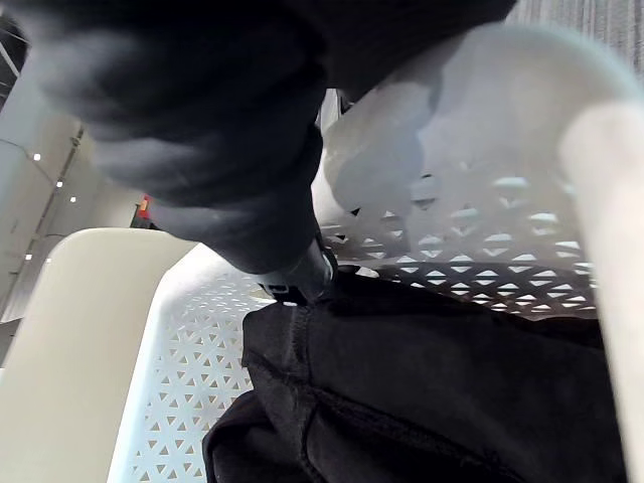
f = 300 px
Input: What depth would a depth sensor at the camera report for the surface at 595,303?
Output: approx. 98 millimetres
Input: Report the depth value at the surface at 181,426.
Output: approx. 210 millimetres
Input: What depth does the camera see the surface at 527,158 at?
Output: approx. 71 millimetres
